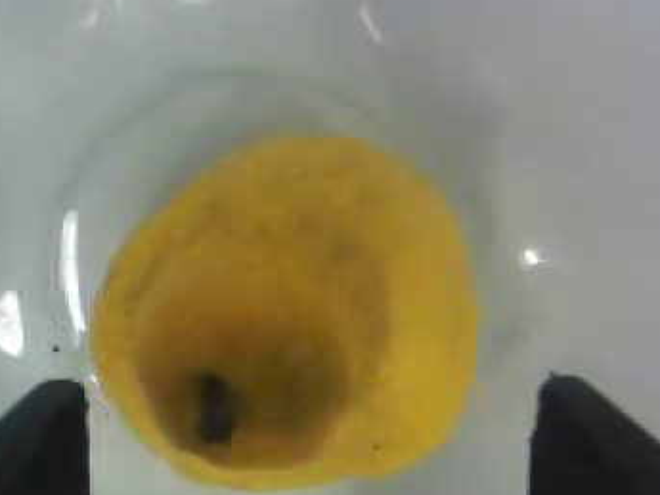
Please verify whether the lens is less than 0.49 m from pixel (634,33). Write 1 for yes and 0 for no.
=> 1
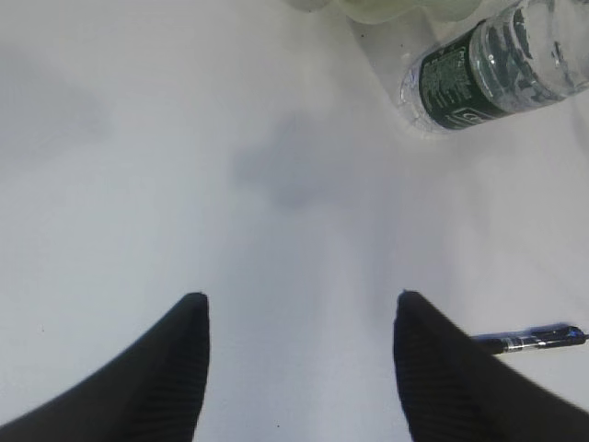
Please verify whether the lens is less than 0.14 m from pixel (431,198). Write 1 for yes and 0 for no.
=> 0
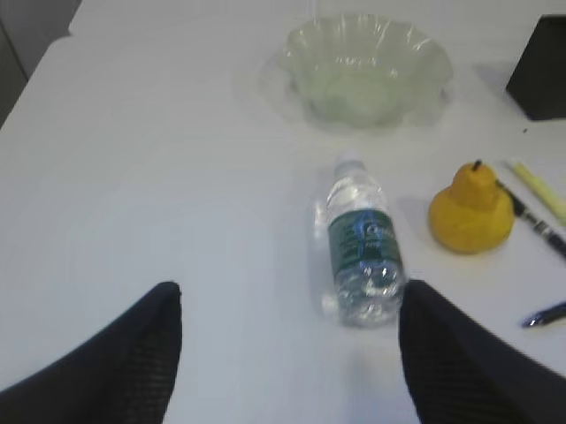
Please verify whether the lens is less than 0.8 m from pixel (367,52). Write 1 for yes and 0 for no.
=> 1
